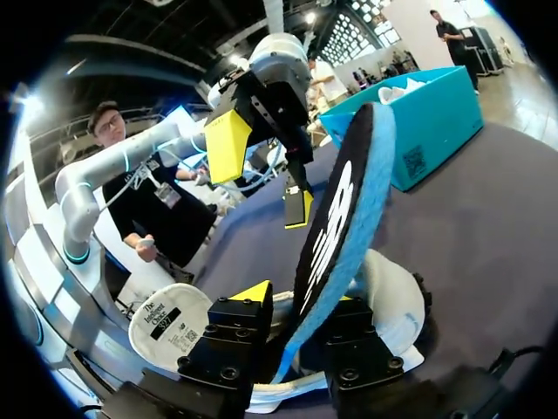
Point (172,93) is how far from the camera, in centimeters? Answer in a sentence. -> From the lens, point (172,93) is about 421.6 cm away.
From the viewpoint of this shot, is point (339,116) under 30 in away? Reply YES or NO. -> YES
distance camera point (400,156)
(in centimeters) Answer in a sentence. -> Point (400,156) lies at roughly 22.9 cm from the camera.
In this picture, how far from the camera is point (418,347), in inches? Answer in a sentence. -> The z-distance from the camera to point (418,347) is 3.9 in.
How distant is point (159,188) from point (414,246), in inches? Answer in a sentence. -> A string stretched from point (414,246) to point (159,188) would measure 39.0 in.
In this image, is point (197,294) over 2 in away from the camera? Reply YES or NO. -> YES
